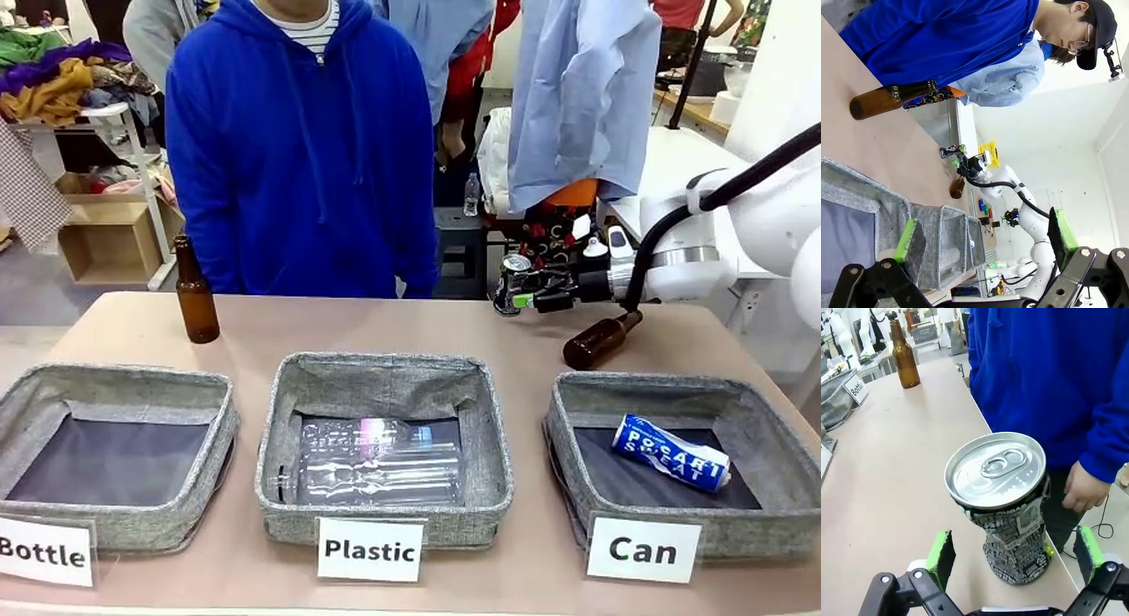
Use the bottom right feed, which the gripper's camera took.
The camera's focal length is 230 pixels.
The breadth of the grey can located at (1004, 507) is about 4.0cm.
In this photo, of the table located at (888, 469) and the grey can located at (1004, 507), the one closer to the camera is the grey can.
